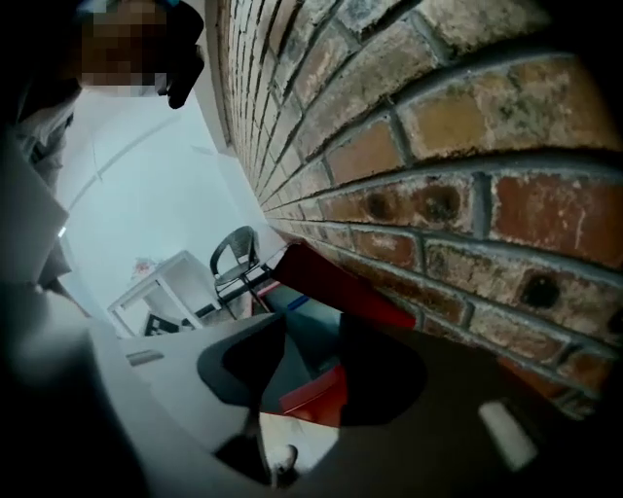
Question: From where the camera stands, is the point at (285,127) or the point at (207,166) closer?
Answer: The point at (285,127)

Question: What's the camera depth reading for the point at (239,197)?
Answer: 1262 millimetres

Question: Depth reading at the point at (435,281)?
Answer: 129 millimetres

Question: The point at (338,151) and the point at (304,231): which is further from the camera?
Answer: The point at (304,231)

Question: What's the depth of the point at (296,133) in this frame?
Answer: 221 millimetres

